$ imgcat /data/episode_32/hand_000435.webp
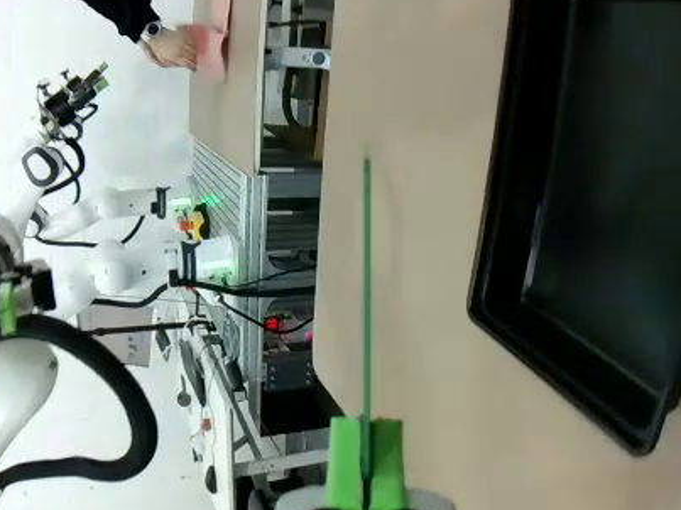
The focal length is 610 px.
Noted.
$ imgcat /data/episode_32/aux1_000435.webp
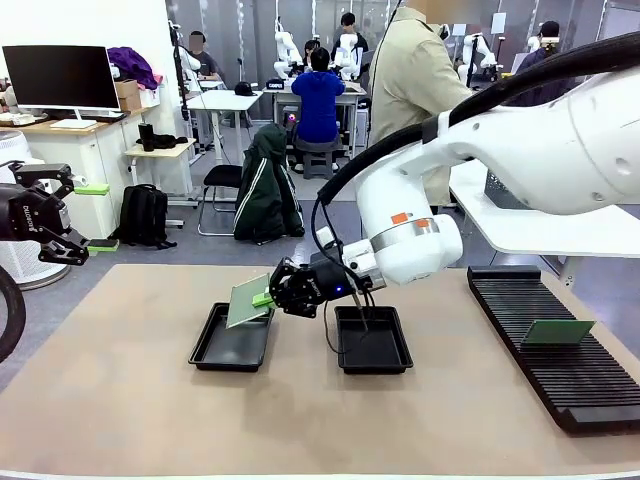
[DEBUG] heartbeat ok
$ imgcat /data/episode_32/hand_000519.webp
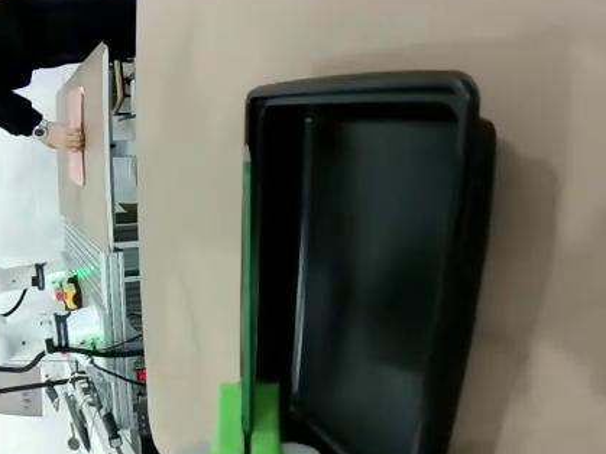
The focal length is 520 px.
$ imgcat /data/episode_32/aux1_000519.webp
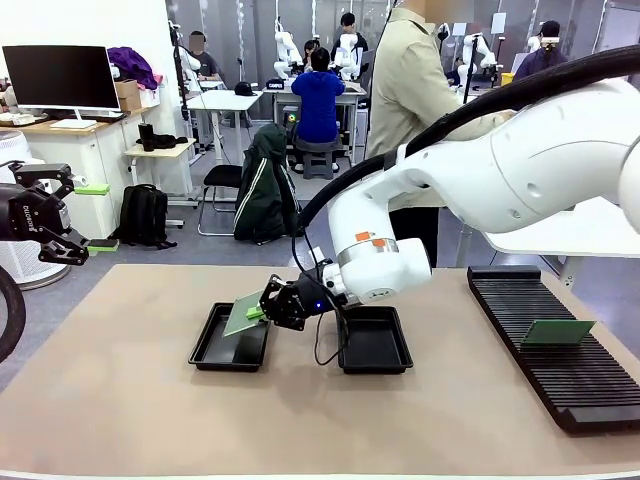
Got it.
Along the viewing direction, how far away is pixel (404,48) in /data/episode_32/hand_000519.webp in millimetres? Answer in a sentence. Relative to the camera, pixel (404,48) in /data/episode_32/hand_000519.webp sits at a depth of 202 mm.
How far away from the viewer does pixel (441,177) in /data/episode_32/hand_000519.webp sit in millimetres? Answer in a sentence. Looking through the camera, pixel (441,177) in /data/episode_32/hand_000519.webp is about 188 mm away.
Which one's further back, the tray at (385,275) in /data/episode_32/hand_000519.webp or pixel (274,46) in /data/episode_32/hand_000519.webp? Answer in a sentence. Of the two, the tray at (385,275) in /data/episode_32/hand_000519.webp and pixel (274,46) in /data/episode_32/hand_000519.webp, the farther is pixel (274,46) in /data/episode_32/hand_000519.webp.
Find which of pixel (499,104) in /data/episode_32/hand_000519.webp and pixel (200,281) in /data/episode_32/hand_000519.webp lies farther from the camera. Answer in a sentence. Of the two, pixel (499,104) in /data/episode_32/hand_000519.webp and pixel (200,281) in /data/episode_32/hand_000519.webp, the farther is pixel (200,281) in /data/episode_32/hand_000519.webp.
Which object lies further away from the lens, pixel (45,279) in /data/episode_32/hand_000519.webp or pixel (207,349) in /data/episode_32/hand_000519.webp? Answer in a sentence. Of pixel (45,279) in /data/episode_32/hand_000519.webp and pixel (207,349) in /data/episode_32/hand_000519.webp, the one with the larger depth is pixel (45,279) in /data/episode_32/hand_000519.webp.
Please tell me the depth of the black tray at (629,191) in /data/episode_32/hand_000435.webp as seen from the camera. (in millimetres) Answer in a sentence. The black tray at (629,191) in /data/episode_32/hand_000435.webp has a depth from the camera of 246 mm.
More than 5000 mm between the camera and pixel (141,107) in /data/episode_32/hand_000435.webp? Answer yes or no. no
